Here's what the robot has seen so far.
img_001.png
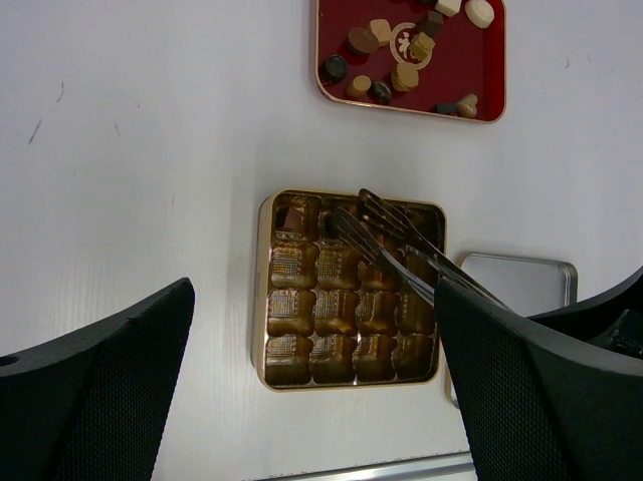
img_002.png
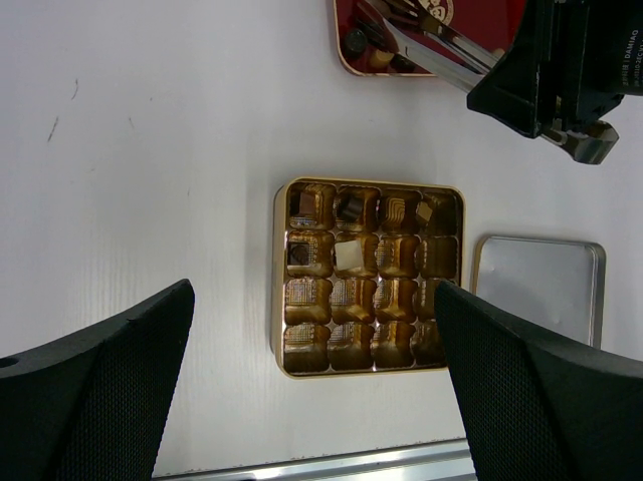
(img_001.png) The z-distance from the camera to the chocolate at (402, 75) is 0.423 m.
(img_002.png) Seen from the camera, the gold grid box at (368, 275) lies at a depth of 0.396 m.
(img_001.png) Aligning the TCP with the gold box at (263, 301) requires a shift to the left.
